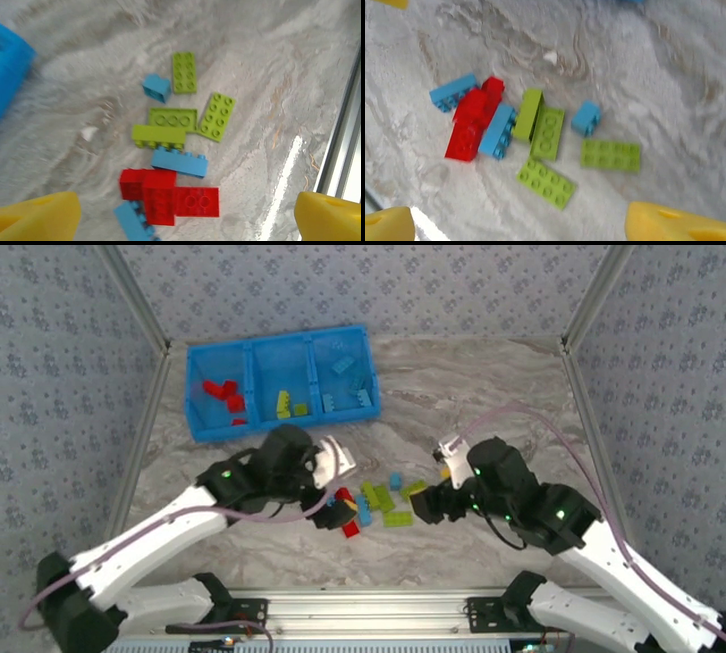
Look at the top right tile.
- Along the approach vector, what's the offset from the TCP to the bricks @ <501, 130>? Tell me briefly.
- 0.216 m more.
- With respect to the gripper, is the bricks @ <501, 130> located on the left or on the right? Answer in a sentence.
- The answer is left.
